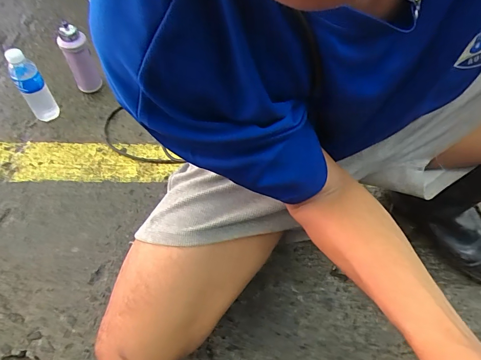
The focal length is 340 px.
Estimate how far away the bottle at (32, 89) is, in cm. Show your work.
Edge pixels: (9, 48), (52, 120)
Real size: about 18.6 cm
Size in the image = sqrt((52 - 9)^2 + (120 - 48)^2) = 84 px
Distance from the camera = focal length * real size / size in the image = 340 * 18.6 / 84 = 75.3 cm
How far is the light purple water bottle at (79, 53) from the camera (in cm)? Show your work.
Edge pixels: (62, 21), (96, 91)
Real size: about 18.5 cm
Size in the image = sqrt((96 - 62)^2 + (91 - 21)^2) = 78 px
Distance from the camera = focal length * real size / size in the image = 340 * 18.5 / 78 = 80.6 cm
